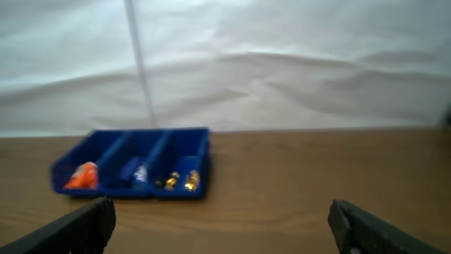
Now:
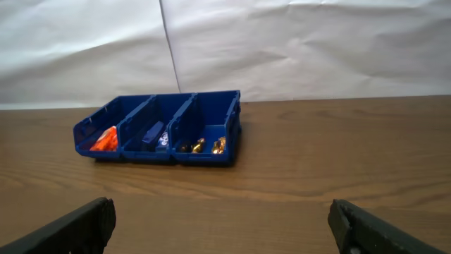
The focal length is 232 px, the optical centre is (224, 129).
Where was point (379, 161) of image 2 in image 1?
[323, 190]
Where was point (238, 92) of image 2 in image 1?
[207, 129]
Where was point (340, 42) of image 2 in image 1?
[293, 84]
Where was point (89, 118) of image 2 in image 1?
[65, 156]
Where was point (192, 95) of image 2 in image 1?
[166, 132]
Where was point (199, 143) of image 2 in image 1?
[173, 177]
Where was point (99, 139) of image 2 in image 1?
[74, 175]
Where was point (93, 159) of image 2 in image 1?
[69, 196]
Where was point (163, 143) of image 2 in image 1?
[138, 178]
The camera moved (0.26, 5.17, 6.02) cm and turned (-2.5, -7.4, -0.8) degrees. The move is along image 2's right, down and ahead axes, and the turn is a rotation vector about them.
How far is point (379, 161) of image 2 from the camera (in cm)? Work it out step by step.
Same point in image 1: (323, 190)
Lens distortion: small
Corrected for the turn = (323, 190) rotated by (2.5, 7.4, 0.8) degrees = (358, 185)
Parallax in y = 185 - 161 = 24 px
Pixels from centre = 185 - 129 = 56 px
Depth = (focal length * move down - pixels from centre * move ahead) / parallax = (232 * 5.17 - 56 * 6.02) / 24 = (1199.44 - 337.12) / 24 = 862.32 / 24 = 35.9 cm
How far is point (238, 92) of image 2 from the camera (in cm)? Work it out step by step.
Same point in image 1: (207, 129)
Lens distortion: small
Corrected for the turn = (207, 129) rotated by (2.5, 7.4, 0.8) degrees = (237, 119)
Parallax in y = 119 - 92 = 27 px
Pixels from centre = 119 - 129 = -10 px
Depth = (focal length * move down - pixels from centre * move ahead) / parallax = (232 * 5.17 - (-10) * 6.02) / 27 = (1199.44 - (-60.2)) / 27 = 1259.64 / 27 = 46.7 cm
